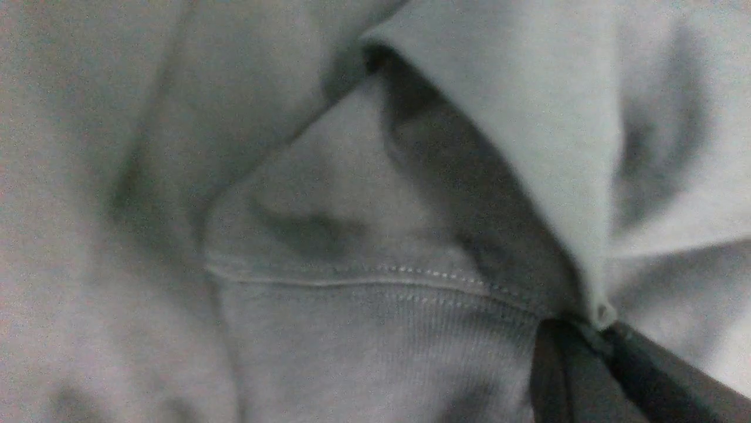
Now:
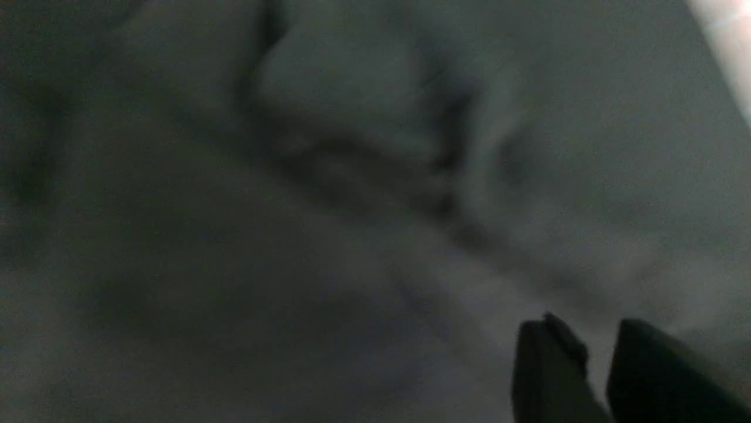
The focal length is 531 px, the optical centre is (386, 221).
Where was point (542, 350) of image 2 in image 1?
on the gripper
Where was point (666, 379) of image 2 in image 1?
on the gripper
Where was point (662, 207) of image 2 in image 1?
out of view
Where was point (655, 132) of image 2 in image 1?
out of view
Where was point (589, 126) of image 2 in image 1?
out of view
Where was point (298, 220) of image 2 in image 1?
out of view
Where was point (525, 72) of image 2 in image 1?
out of view
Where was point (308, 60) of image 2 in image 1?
out of view
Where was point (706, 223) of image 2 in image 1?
out of view
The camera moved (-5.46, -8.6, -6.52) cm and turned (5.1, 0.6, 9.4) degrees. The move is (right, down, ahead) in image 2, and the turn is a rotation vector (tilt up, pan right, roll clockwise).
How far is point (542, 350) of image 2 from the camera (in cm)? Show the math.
Match in image 1: it moves with the camera, so can't triangulate
Depth by eye ≈ 9.6 cm
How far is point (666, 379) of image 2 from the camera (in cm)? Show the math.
Match in image 1: it moves with the camera, so can't triangulate
Depth by eye ≈ 8.8 cm
